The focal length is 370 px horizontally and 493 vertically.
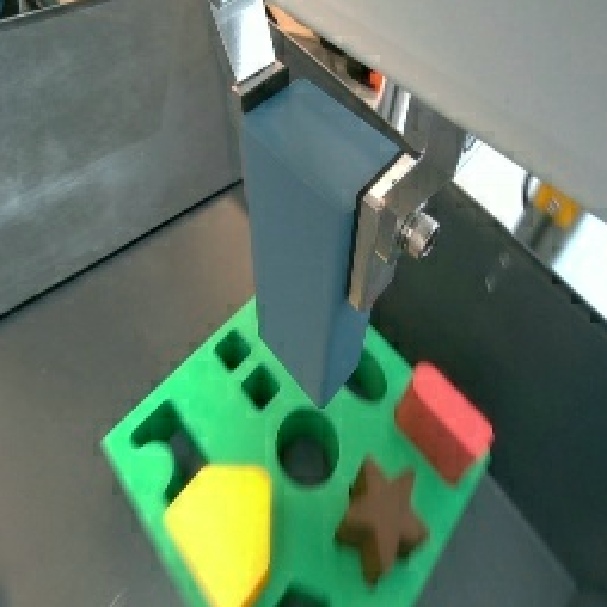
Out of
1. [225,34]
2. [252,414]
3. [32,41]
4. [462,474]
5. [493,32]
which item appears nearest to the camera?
[493,32]

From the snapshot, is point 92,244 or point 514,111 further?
point 92,244

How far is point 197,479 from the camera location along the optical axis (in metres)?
0.240

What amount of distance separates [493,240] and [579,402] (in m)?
0.114

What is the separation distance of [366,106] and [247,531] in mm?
304

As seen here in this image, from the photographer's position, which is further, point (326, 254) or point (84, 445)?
point (84, 445)

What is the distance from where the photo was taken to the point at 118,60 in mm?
445

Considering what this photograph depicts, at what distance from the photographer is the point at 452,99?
7.2 centimetres

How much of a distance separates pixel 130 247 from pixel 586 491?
0.496m

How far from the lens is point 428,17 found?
7.0cm

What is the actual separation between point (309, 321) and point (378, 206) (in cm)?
5.7

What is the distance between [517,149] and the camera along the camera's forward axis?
2.71 inches

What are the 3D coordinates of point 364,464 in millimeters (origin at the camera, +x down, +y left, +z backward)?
(83, -41, -254)

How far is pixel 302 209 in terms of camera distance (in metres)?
0.125

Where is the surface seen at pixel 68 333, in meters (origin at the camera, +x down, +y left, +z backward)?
(0.024, 0.254, -0.395)

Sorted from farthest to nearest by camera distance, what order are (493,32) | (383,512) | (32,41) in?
(32,41)
(383,512)
(493,32)

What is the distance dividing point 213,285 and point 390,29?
38.5 centimetres

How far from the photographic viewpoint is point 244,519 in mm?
231

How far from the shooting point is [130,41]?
17.78 inches

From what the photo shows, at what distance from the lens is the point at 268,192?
0.135 meters

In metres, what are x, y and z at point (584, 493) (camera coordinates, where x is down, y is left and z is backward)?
(0.115, -0.226, -0.301)

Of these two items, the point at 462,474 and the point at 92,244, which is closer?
the point at 462,474

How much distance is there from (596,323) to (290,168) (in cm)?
26.8
